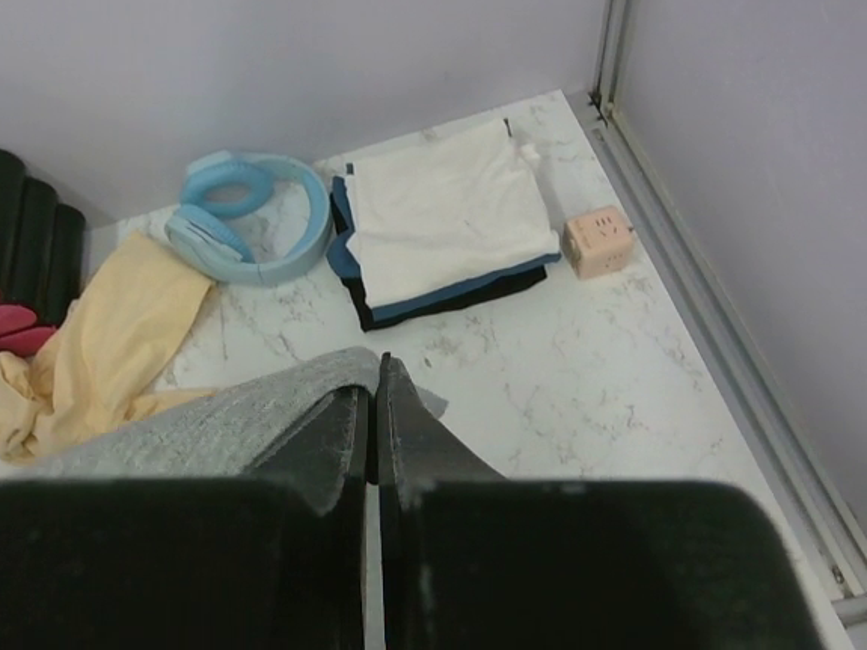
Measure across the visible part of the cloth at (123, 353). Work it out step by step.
True size ~ 30.8 cm
Edges: (3, 458), (209, 279)
Size in the image = sqrt((209 - 3)**2 + (458 - 279)**2) = 273 px
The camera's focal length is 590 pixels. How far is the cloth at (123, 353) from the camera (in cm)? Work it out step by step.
Depth = focal length * true size / size in the image = 590 * 30.8 / 273 = 66.6 cm
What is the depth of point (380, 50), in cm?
71.0
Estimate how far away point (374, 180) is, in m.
0.73
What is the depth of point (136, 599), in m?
0.03
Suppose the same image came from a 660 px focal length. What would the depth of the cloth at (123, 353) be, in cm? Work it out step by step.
Depth = focal length * true size / size in the image = 660 * 30.8 / 273 = 74.5 cm
